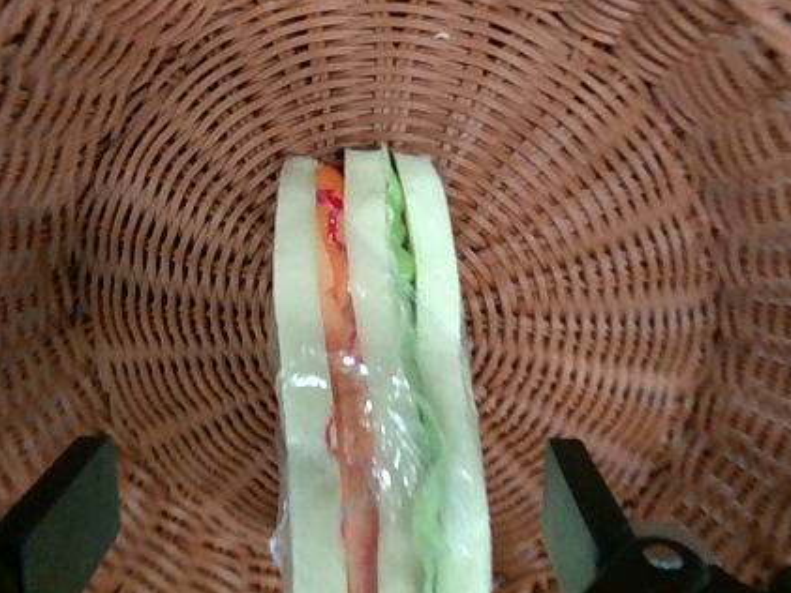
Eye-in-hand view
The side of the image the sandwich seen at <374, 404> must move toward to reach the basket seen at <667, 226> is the right.
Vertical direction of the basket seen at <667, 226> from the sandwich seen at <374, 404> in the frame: up
